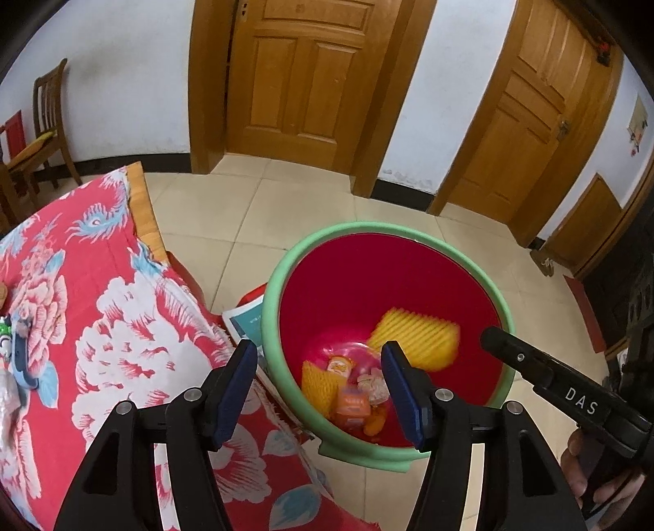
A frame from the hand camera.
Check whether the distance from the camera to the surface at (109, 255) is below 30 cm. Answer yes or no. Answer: Yes
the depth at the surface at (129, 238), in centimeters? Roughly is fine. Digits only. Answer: 18
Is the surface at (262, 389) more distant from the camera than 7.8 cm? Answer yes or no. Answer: Yes
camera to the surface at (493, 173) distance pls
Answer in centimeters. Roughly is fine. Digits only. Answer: 125
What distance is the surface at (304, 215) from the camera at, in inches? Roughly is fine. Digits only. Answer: 43
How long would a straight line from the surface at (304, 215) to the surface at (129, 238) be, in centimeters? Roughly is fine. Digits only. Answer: 96
